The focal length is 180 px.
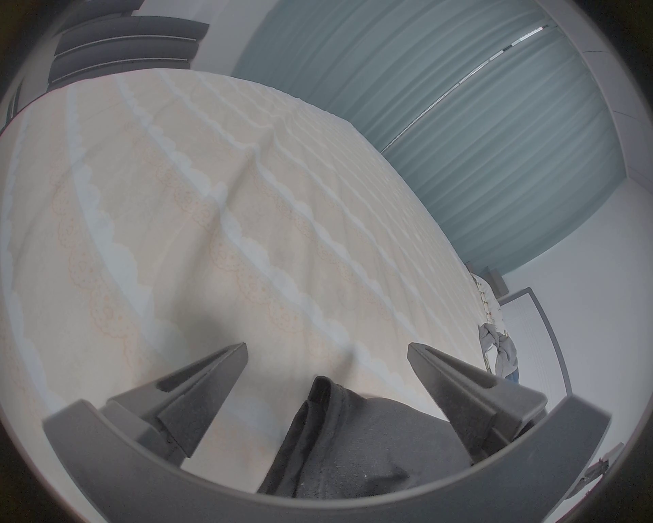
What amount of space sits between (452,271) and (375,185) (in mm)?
453

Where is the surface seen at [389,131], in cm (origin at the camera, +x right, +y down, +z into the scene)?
(48.4, -97.6, 109.9)

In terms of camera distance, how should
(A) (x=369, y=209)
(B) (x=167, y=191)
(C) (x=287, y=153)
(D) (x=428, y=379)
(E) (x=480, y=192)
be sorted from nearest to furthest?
1. (D) (x=428, y=379)
2. (B) (x=167, y=191)
3. (C) (x=287, y=153)
4. (A) (x=369, y=209)
5. (E) (x=480, y=192)

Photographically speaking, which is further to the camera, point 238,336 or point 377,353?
point 377,353

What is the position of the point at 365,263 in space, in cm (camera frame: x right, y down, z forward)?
(4.7, 0.2, 20.4)

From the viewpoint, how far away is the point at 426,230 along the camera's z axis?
58.0 centimetres

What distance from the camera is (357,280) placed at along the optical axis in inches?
7.03

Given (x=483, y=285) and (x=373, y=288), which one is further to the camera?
(x=483, y=285)

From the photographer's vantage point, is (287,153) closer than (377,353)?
No

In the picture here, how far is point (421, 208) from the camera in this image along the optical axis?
2.625 feet

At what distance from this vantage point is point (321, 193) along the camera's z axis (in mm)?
217

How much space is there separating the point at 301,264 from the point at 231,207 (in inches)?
2.78

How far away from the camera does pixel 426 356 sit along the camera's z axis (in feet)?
0.246

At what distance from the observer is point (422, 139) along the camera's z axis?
1049mm

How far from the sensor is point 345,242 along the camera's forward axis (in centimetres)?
19.8

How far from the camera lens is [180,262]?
80mm

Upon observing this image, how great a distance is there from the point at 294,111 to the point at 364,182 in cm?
26.4

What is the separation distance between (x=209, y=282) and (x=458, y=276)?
85.8 centimetres

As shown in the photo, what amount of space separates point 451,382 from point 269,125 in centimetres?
34.5

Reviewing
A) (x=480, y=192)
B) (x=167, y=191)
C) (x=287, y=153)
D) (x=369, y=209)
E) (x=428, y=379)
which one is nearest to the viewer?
(x=428, y=379)

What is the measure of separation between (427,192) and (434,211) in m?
0.175

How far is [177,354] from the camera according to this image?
0.062m

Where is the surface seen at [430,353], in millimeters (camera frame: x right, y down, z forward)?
(53, 46, 75)
